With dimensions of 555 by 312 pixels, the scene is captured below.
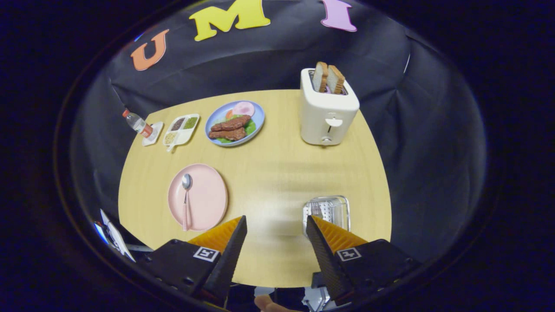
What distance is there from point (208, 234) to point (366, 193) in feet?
1.26

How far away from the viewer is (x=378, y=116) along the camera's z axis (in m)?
0.71

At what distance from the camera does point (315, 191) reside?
0.34 metres

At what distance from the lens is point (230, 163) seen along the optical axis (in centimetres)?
38.1

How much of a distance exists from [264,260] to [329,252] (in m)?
0.28

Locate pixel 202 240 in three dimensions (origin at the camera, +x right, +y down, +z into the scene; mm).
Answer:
(-62, 73, 78)

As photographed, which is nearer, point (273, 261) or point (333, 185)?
point (273, 261)

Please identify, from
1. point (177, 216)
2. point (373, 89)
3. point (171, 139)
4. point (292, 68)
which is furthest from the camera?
point (373, 89)

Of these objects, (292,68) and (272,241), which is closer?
(272,241)

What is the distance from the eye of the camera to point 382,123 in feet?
2.30

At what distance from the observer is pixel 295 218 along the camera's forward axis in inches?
12.04

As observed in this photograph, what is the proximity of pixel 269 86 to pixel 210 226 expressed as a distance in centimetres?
73.1

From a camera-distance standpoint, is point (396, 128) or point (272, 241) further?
point (396, 128)

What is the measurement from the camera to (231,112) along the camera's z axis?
461mm

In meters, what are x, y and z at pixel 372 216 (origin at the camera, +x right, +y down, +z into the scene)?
(0.253, 0.181, 0.293)

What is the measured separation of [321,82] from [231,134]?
299 mm

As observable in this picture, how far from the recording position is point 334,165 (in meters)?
0.37

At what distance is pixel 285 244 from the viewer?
0.27 metres

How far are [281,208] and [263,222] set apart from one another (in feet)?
0.20

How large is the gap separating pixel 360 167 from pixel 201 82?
2.762ft

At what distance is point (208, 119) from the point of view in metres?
0.43

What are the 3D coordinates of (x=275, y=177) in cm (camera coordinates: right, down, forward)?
(-1.4, 5.4, 35.9)

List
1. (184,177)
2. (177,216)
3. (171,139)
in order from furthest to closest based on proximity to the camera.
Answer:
(171,139), (184,177), (177,216)
